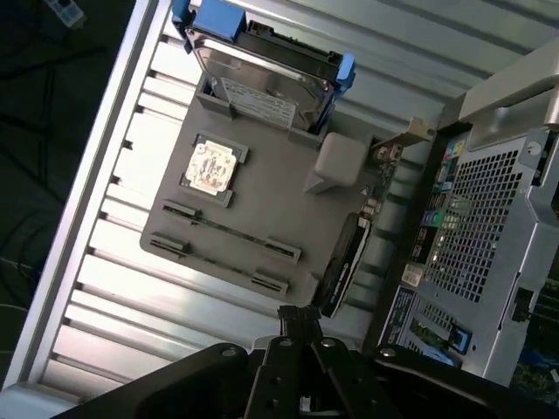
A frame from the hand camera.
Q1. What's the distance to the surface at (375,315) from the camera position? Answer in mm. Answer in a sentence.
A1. The surface at (375,315) lies at roughly 354 millimetres from the camera.

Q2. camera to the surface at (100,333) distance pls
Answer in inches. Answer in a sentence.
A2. The distance between the lens and the surface at (100,333) is 14.4 inches.

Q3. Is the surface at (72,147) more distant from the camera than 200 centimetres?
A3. Nope.

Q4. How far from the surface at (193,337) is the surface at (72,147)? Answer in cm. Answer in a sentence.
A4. The vector from the surface at (72,147) to the surface at (193,337) has a length of 104.6 centimetres.

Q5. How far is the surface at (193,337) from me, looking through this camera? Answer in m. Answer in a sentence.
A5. Along the camera's viewing axis, the surface at (193,337) is 0.365 metres out.

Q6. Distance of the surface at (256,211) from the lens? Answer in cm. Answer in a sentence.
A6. The surface at (256,211) is at a depth of 35.7 centimetres.

